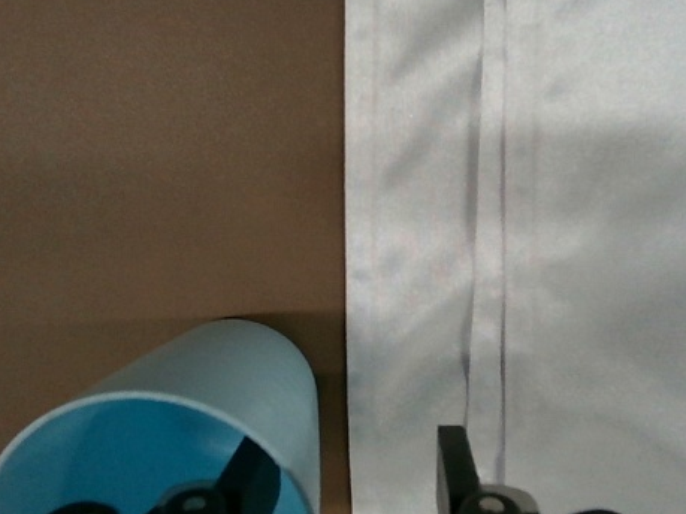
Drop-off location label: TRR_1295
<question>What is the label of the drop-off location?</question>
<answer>TRR_1295</answer>
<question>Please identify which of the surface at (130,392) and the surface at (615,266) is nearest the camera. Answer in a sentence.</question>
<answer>Weighing the surface at (130,392) against the surface at (615,266) for camera distance, the nearer is the surface at (130,392).</answer>
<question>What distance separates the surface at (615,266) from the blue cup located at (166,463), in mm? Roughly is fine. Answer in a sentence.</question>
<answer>A string stretched from the surface at (615,266) to the blue cup located at (166,463) would measure 169 millimeters.</answer>
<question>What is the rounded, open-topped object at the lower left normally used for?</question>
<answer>Holding drinks</answer>
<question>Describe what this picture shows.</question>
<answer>A light blue cup lies on its side on a brown surface next to a creased pale grey sheet of material, with black gripper fingers at the bottom edge.</answer>
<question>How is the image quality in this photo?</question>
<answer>The image is a little soft and grainy, with fairly dim lighting.</answer>
